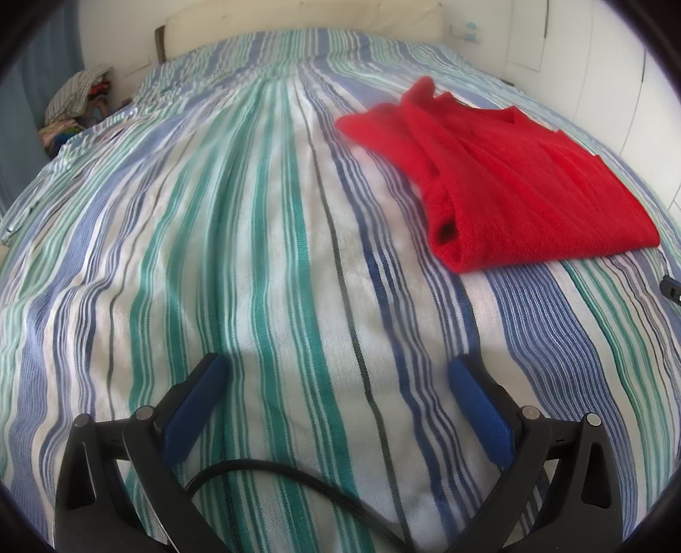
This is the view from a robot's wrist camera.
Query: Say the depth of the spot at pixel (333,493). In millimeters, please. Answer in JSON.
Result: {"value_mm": 62}
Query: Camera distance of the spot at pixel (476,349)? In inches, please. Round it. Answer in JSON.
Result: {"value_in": 4}
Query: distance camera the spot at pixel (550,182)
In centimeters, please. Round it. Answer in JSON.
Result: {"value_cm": 15}
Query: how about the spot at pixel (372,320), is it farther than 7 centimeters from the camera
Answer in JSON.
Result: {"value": true}
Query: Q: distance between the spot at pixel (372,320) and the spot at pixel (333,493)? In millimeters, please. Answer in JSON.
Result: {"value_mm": 64}
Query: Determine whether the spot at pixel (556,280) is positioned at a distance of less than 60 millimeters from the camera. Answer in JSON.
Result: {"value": false}
